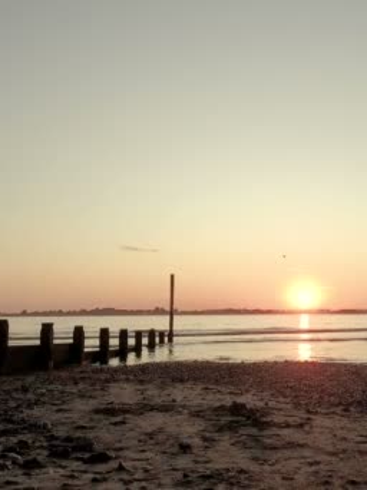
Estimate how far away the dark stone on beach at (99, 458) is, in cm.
750.0
